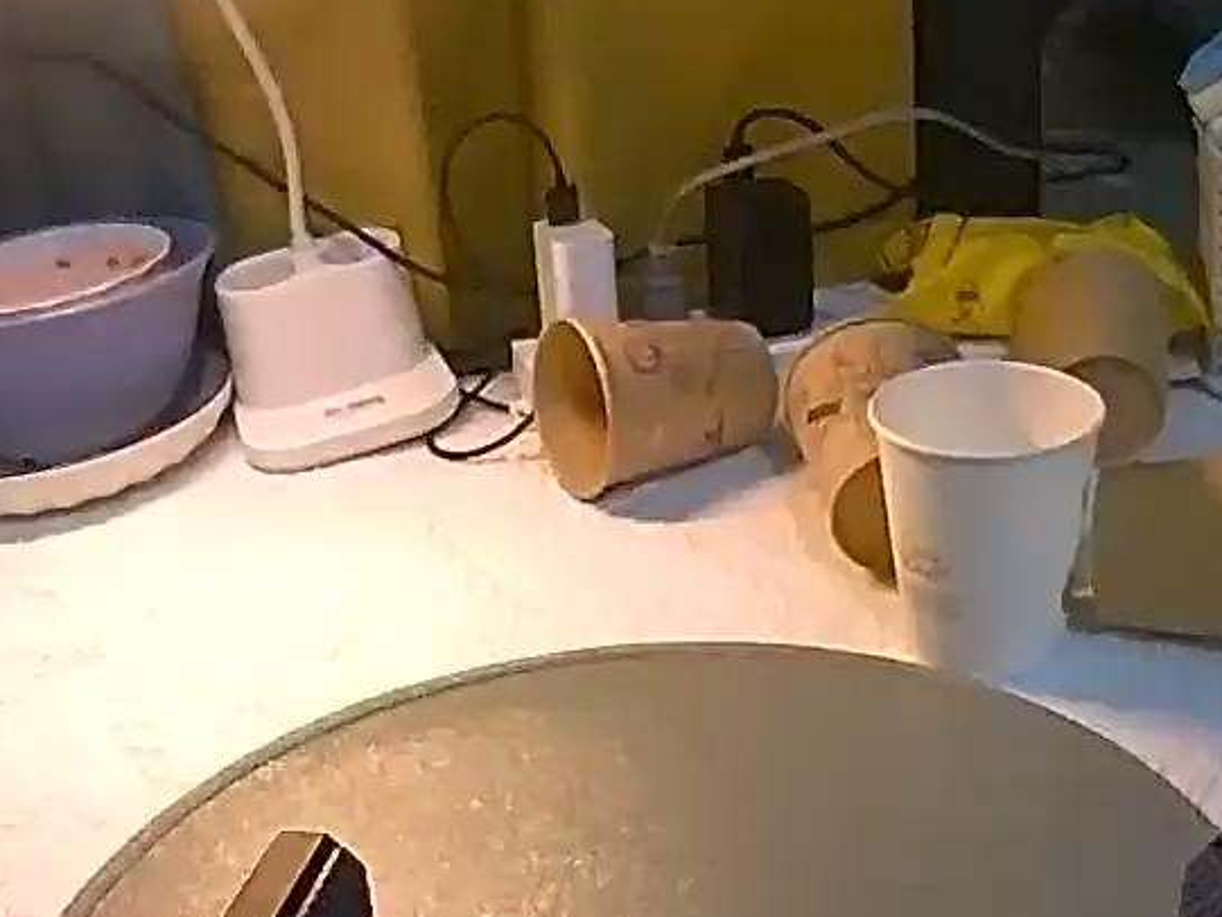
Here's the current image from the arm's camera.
If a zoomed-in crop is centered on the white cup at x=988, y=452 and I want it on the lamp instead, which way do I slide the crop, right or left?
A) left
B) right
=> A
Turn the picture a quarter turn clockwise: would the lamp be above or below the white cup?
A) above
B) below
=> A
For a time-of-flight sensor at the lens, would the lamp or the white cup return its echo earlier? Choose the white cup or the lamp.
A) the white cup
B) the lamp
=> A
If the lamp and the white cup swapped places, would the lamp end up closer to the camera than it is now?
A) no
B) yes
=> B
